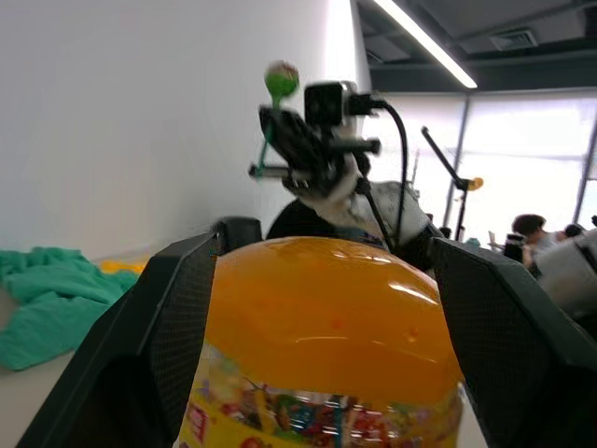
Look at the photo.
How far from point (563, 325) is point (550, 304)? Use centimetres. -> 0.4
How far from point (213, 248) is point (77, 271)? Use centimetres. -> 54.0
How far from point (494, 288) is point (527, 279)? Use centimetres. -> 0.6
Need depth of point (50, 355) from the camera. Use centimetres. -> 40.6
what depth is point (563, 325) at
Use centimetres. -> 6.0
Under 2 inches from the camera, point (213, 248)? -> No.
